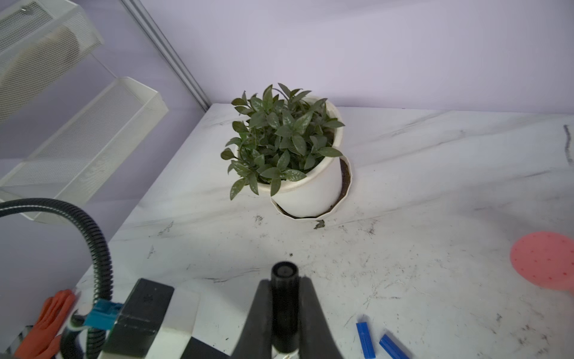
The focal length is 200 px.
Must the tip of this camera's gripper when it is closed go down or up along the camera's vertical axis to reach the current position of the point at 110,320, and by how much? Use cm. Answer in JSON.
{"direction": "down", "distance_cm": 3.4}

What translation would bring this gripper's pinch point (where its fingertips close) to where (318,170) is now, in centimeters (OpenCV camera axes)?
(4.3, -5.5, 14.9)

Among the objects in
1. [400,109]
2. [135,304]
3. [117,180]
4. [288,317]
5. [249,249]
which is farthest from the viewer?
[117,180]

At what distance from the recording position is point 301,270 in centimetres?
32.7

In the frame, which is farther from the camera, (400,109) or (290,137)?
(400,109)

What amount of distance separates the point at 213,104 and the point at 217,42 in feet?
0.805

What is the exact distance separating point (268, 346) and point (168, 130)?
73.4 cm

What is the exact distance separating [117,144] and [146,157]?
0.638 ft

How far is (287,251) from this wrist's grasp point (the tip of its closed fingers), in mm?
269

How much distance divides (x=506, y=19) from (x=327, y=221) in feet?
1.170

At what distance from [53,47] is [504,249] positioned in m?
0.744

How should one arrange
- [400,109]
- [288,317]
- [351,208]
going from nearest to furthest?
1. [288,317]
2. [351,208]
3. [400,109]

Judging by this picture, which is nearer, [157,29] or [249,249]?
[249,249]

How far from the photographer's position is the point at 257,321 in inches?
2.66

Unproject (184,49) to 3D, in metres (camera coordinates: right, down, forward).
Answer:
(-0.293, -0.346, 0.596)

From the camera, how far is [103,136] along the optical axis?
0.495m

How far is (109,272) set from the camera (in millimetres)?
143

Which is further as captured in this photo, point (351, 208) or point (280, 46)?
point (280, 46)

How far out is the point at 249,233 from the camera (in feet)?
1.307

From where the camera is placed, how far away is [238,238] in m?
0.403

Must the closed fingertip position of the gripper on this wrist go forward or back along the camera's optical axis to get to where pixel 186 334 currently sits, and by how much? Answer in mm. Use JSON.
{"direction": "forward", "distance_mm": 33}

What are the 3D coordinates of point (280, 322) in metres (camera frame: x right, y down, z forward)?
(-0.001, 0.057, 0.082)

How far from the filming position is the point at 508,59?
0.291 metres

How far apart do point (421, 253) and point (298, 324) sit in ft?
0.912

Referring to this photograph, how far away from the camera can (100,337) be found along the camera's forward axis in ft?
0.437

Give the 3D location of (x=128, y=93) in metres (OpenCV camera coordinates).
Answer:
(-0.409, -0.198, 0.527)

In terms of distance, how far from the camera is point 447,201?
0.304m
